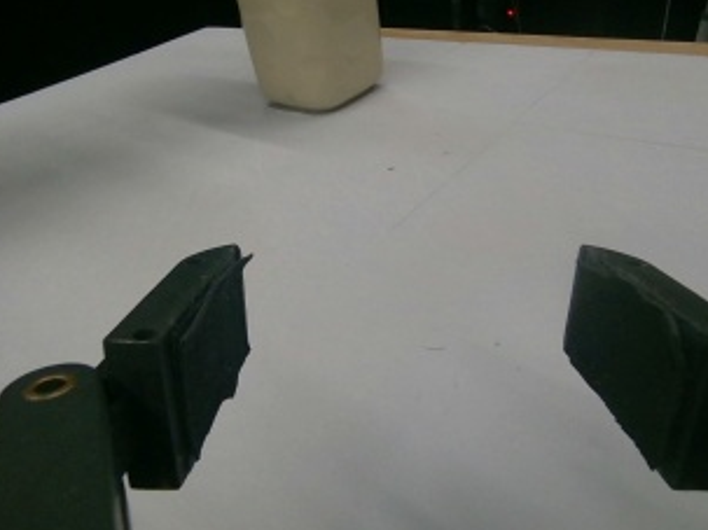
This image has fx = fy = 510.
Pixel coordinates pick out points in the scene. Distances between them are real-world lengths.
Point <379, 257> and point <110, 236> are 6 inches apart.
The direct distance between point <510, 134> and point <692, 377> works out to 10 inches.
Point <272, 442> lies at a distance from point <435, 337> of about 3 inches.
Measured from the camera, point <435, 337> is 7 inches away.
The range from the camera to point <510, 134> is 12 inches.
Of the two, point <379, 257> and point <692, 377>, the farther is point <379, 257>.
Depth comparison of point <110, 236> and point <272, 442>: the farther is point <110, 236>.
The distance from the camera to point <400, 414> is 6 inches.
